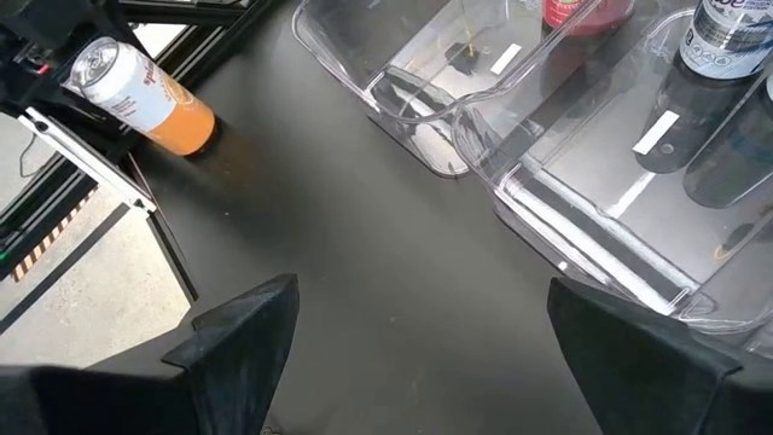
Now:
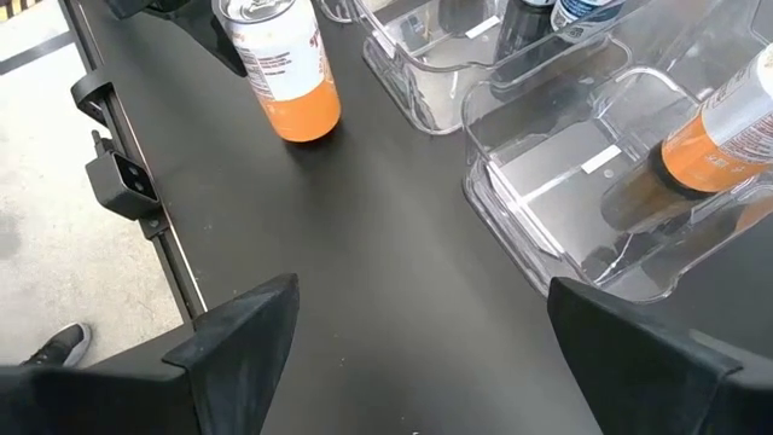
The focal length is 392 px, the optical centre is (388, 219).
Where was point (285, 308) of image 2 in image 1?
on the gripper
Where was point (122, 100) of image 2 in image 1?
hidden
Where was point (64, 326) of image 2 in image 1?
out of view
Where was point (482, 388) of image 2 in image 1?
out of view
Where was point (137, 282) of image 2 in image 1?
hidden
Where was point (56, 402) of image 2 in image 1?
on the gripper
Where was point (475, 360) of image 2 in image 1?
out of view
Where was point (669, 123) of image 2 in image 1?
out of view
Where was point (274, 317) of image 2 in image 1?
on the gripper
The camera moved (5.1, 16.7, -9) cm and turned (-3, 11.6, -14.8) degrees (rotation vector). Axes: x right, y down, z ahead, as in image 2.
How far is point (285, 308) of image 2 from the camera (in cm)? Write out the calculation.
In image 1: it moves with the camera, so can't triangulate
Depth by eye ≈ 9.5 cm
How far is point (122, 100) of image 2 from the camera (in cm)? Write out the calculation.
In image 1: hidden, so can't triangulate
Depth by eye ≈ 41.6 cm
